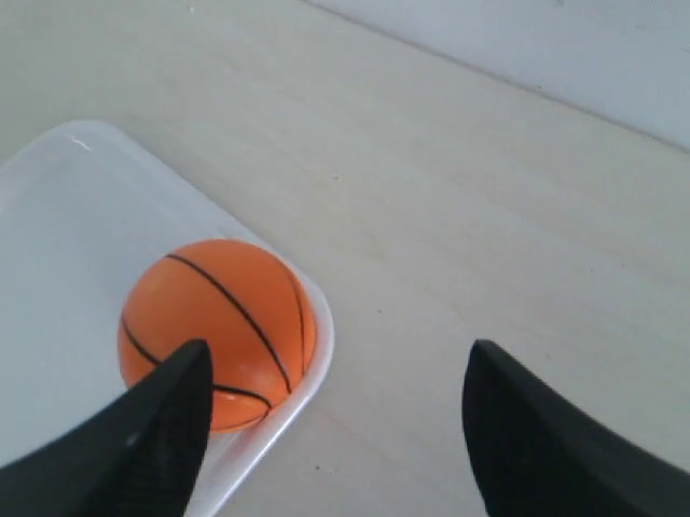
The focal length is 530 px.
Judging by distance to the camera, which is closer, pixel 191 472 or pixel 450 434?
pixel 191 472

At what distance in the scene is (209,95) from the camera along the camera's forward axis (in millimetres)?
285

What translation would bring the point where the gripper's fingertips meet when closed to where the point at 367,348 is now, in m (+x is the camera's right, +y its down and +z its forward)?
(0.009, 0.009, 0.074)

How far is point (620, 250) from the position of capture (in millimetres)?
199

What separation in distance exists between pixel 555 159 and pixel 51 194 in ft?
0.77

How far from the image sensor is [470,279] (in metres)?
0.20

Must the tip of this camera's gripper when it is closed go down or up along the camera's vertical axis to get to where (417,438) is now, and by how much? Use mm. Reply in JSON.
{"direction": "down", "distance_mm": 34}

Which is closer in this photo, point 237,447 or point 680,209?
point 237,447

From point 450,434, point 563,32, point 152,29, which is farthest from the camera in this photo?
point 152,29

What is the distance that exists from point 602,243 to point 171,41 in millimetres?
257

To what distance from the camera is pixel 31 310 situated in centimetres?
22.6

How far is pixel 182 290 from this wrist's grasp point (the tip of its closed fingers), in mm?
56

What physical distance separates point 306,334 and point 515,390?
0.08 m

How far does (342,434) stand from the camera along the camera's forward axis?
180 mm

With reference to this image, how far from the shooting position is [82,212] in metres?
0.25

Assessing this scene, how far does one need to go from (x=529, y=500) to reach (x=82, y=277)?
205 mm

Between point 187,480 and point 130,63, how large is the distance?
273 millimetres

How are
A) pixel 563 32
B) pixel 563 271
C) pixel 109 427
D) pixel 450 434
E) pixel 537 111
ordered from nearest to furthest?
pixel 109 427 < pixel 450 434 < pixel 563 271 < pixel 563 32 < pixel 537 111

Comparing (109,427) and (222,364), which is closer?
(109,427)

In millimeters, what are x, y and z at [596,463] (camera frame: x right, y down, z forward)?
(34, 31, 72)

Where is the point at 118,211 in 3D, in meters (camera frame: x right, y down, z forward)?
(-0.105, -0.012, 0.248)

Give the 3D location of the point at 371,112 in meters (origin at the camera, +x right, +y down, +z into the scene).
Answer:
(0.014, -0.061, 0.259)

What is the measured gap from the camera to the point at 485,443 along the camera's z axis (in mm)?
105

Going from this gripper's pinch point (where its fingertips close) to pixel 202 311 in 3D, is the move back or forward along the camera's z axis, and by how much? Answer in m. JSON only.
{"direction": "forward", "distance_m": 0.025}

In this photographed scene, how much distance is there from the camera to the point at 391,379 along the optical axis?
187 mm

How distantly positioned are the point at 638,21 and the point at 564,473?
18.4 cm

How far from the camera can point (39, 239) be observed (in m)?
0.25
